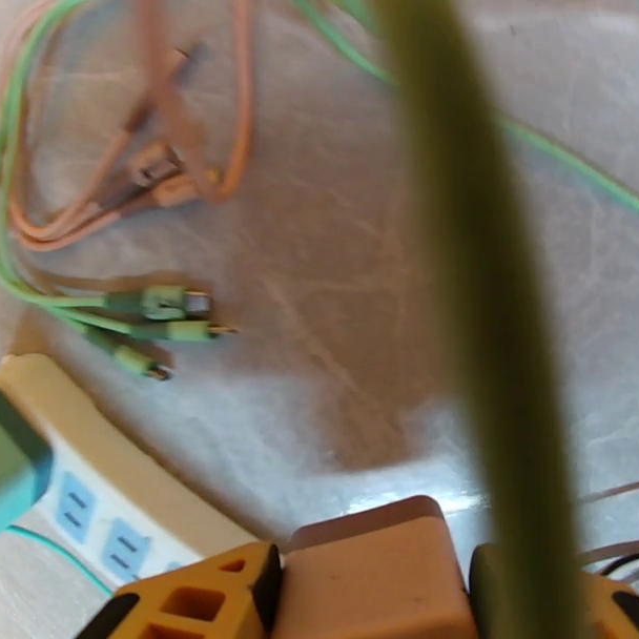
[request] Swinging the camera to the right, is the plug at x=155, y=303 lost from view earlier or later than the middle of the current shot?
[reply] earlier
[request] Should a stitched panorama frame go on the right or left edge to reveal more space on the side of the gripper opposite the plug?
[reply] right
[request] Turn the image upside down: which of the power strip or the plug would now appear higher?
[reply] the power strip
